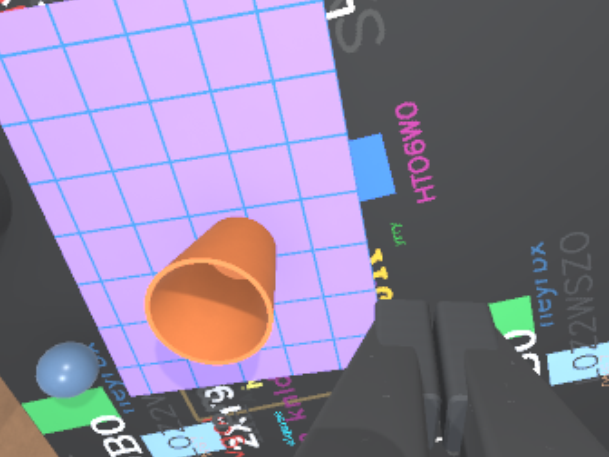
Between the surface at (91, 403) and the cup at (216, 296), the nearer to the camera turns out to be the cup at (216, 296).
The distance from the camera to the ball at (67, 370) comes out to 384 mm.
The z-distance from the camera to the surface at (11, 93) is 336 mm.
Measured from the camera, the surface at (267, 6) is 296 mm away.
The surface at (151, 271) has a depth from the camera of 379 mm.
